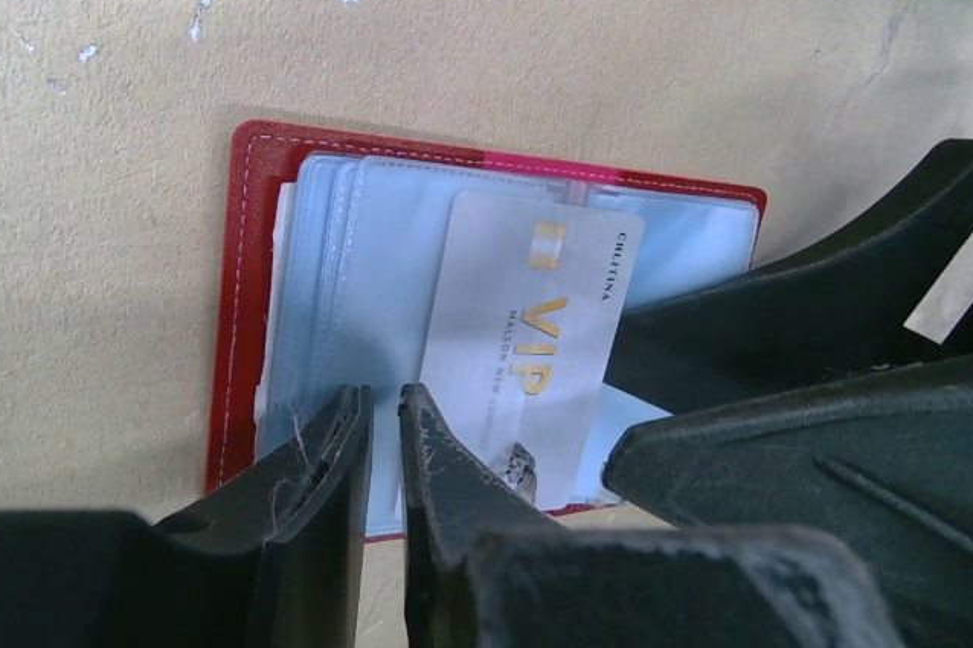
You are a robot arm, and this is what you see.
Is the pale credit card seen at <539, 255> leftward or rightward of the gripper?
right
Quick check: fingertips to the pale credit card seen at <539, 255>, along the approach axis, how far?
1.2 inches
